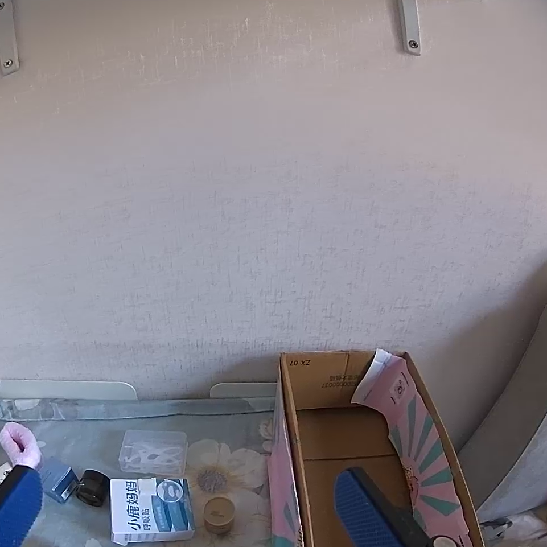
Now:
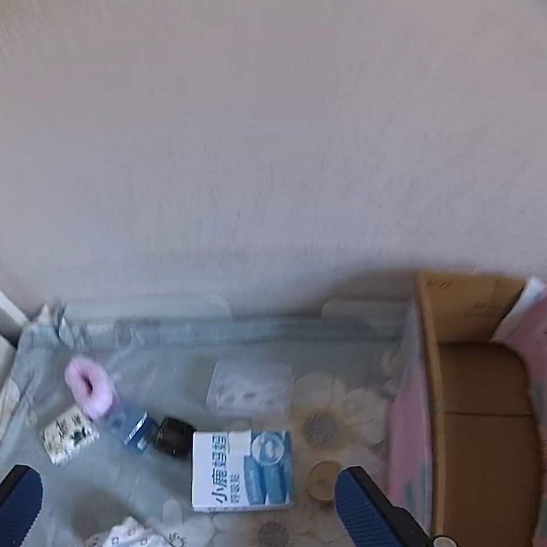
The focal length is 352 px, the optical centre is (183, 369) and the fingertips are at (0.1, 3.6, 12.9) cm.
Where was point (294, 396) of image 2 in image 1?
[188, 457]
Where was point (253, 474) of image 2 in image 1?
[159, 509]
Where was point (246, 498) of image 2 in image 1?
[156, 527]
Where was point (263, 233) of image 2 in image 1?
[166, 331]
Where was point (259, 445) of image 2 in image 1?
[162, 488]
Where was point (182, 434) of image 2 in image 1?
[100, 484]
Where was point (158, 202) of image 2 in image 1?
[90, 302]
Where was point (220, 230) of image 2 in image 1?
[134, 328]
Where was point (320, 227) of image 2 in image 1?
[209, 326]
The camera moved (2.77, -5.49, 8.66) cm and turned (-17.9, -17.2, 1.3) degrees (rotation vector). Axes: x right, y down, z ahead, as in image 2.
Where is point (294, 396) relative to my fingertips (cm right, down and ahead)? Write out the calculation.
In image 1: (188, 457)
Lens distortion: small
Corrected for the turn = (188, 457) rotated by (17.9, 17.2, -1.3) degrees = (297, 345)
Parallax in y = 345 - 396 = -51 px
Pixels from centre = 345 - 369 = -24 px
Depth = (focal length × move down - pixels from centre × move ahead) / parallax = (352 × (-5.49) - (-24) × 8.66) / (-51) = (-1932.48 - (-207.84)) / (-51) = -1724.64 / (-51) = 33.8 cm
Right of the camera ≈ 11.1 cm
Down from the camera ≈ 2.7 cm
From the fingertips = (right, down, depth) - fingertips = (11.1, 2.7, 33.8) - (0.1, 3.6, 12.9) = (11.0, -0.9, 20.9) cm
Between the fingers? no
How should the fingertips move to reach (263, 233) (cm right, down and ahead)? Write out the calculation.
In image 1: (166, 331)
Lens distortion: too large to triangulate
Depth by eye ≈ 30.9 cm
Right of the camera ≈ 7.6 cm
Down from the camera ≈ -12.9 cm
From the fingertips = (right, down, depth) - fingertips = (7.6, -12.9, 30.9) - (0.1, 3.6, 12.9) = (7.5, -16.5, 18.0) cm
Between the fingers? no
